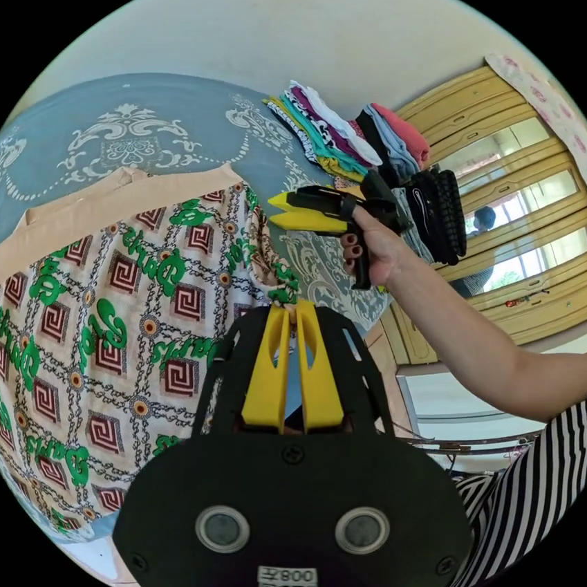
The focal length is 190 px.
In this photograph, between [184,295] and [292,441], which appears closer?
[292,441]

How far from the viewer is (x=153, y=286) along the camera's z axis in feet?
0.660

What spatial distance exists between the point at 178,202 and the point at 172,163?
0.106m

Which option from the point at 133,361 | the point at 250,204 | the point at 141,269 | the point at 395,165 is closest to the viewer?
the point at 133,361

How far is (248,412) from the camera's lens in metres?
0.060

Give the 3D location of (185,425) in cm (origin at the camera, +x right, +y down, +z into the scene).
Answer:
(-12.2, 14.5, 16.5)

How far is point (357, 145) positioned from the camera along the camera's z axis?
1.698 ft

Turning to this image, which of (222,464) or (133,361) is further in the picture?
(133,361)

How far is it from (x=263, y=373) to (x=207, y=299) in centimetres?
19.4

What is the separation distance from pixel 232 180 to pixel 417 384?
2.206m

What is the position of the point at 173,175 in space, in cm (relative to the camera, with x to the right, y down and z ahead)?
(-20.0, -20.3, 25.7)

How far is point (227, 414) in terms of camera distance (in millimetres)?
58

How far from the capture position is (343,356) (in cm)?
8.3

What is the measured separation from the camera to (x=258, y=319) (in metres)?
0.103

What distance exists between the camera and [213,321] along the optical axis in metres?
0.231

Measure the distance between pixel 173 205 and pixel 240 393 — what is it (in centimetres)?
29.6

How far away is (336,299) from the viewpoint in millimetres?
394

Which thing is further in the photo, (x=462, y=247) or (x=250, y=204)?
(x=462, y=247)

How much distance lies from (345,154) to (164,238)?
2.054 feet

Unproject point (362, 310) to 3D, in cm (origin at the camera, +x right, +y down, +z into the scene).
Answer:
(16.4, 3.9, 44.2)

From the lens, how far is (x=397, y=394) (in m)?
1.694

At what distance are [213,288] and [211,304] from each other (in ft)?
0.076

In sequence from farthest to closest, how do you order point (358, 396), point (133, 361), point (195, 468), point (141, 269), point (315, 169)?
point (315, 169) > point (141, 269) > point (133, 361) > point (358, 396) > point (195, 468)
